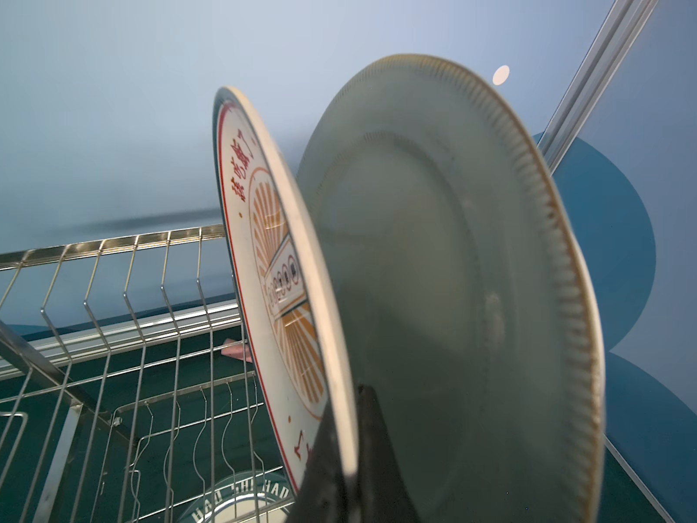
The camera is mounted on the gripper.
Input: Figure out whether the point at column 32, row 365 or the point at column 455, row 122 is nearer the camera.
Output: The point at column 455, row 122.
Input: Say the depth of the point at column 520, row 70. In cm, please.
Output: 42.3 cm.
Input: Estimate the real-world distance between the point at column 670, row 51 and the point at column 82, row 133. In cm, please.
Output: 72.0 cm.
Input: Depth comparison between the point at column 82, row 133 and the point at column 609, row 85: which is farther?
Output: The point at column 609, row 85.
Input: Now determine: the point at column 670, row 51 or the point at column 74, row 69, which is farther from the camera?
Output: The point at column 670, row 51.
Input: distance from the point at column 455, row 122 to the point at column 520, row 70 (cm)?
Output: 45.8 cm.
